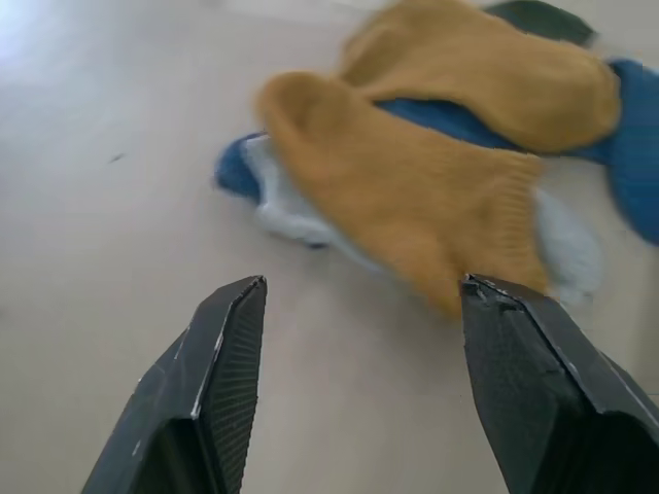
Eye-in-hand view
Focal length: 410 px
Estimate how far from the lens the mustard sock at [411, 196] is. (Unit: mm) 201
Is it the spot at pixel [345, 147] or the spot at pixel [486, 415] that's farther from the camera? spot at pixel [345, 147]
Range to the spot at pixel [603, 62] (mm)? 233
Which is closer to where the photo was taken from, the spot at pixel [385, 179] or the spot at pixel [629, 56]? spot at pixel [385, 179]
